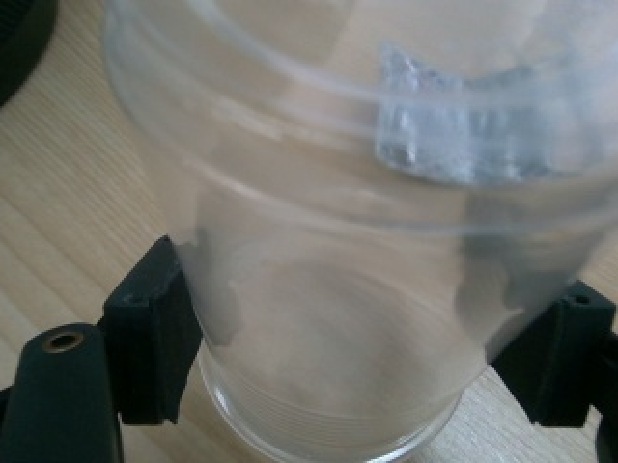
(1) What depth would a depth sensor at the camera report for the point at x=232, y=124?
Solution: Approximately 15.9 cm
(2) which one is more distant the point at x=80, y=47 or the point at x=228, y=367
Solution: The point at x=80, y=47
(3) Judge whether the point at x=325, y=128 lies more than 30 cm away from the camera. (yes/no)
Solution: No
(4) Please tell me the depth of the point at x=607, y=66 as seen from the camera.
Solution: Approximately 17.6 cm
